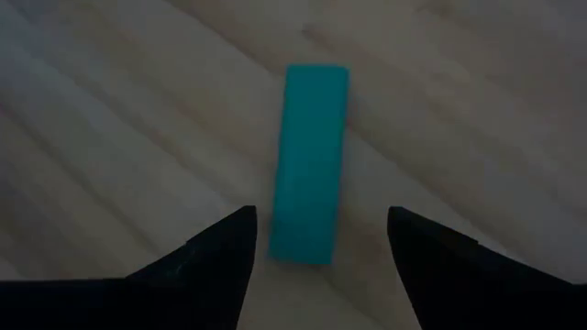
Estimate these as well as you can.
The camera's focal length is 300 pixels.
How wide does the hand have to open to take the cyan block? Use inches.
around 1.0 in

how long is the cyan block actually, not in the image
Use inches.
around 3.1 in

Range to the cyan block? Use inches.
around 4.7 in

